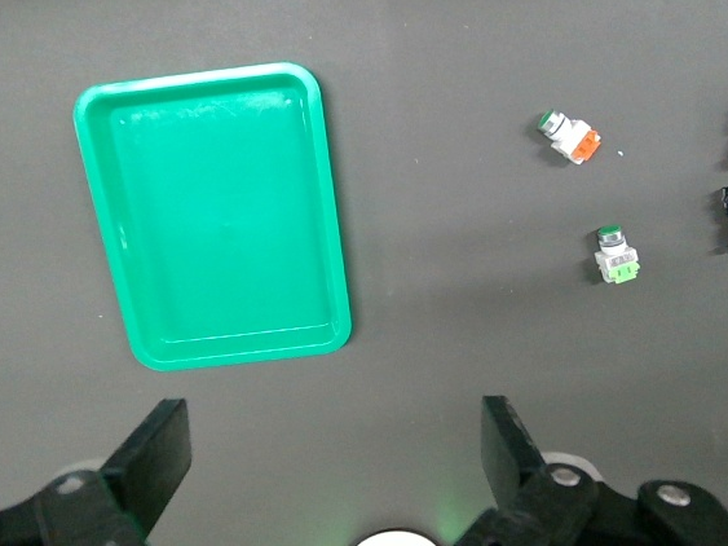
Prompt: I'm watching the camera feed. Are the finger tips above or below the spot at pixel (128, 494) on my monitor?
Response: above

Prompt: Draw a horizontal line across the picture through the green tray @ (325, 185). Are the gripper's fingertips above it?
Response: no

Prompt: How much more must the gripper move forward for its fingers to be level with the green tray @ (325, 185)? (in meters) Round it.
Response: 0.39 m

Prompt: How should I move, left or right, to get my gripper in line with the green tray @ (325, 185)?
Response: left

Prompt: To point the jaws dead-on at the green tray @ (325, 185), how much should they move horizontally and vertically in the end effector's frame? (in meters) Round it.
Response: left by 0.04 m, then up by 0.09 m

